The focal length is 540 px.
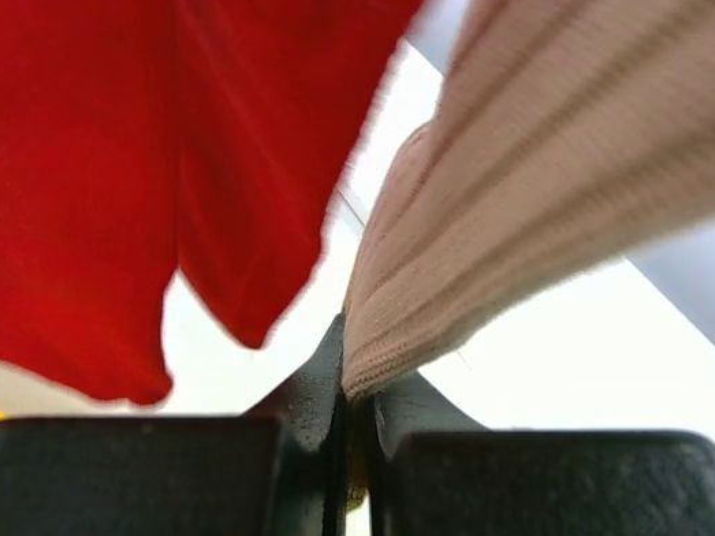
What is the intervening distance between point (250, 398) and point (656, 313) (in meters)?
0.347

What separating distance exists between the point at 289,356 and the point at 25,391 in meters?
0.147

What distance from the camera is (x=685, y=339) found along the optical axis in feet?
1.462

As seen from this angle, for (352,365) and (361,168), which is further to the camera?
(361,168)

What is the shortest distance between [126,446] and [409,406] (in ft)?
0.185

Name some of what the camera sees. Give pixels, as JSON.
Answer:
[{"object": "red sock", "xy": [81, 131]}, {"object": "tan ribbed sock", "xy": [573, 131]}]

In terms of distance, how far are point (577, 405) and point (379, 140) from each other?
264mm

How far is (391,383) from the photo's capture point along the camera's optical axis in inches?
3.68

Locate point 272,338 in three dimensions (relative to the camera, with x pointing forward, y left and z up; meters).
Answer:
(0.347, 0.055, -0.045)

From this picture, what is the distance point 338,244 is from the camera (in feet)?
1.304

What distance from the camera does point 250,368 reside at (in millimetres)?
332

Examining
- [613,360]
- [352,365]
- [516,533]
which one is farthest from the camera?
[613,360]

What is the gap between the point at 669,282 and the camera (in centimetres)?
50.4

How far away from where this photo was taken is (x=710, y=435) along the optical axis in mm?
403

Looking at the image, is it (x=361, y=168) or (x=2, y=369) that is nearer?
(x=2, y=369)

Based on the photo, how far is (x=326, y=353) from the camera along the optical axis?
113 mm

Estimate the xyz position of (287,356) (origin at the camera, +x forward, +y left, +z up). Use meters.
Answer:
(0.343, 0.044, -0.056)

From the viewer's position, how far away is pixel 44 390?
0.293 metres
